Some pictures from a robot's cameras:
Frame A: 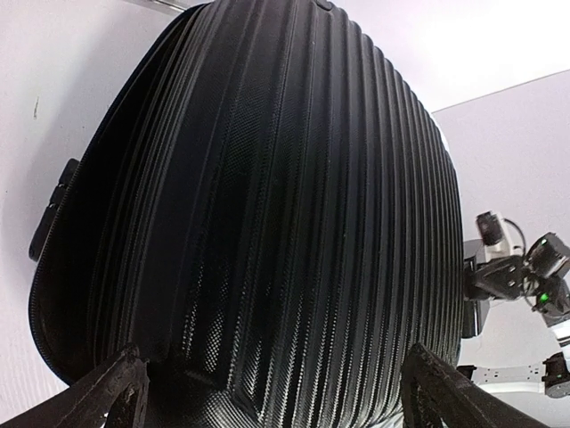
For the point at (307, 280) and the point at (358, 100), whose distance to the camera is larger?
the point at (358, 100)
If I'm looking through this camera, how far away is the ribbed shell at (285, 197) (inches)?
approximately 5.9 in
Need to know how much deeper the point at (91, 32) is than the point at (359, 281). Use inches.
approximately 3.9 in
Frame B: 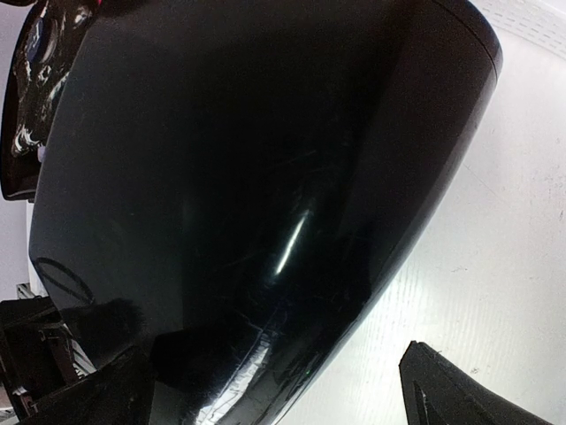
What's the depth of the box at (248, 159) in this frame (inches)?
approximately 3.7 in
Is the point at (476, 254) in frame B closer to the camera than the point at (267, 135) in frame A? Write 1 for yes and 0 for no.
0
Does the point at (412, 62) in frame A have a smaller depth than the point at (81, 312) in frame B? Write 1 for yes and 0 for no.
0
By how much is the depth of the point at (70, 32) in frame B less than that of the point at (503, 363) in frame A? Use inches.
16.4 in
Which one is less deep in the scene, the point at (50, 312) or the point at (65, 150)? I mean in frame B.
the point at (65, 150)
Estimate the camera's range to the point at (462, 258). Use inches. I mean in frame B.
approximately 8.1 in
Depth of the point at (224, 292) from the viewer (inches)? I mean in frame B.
approximately 3.3 in
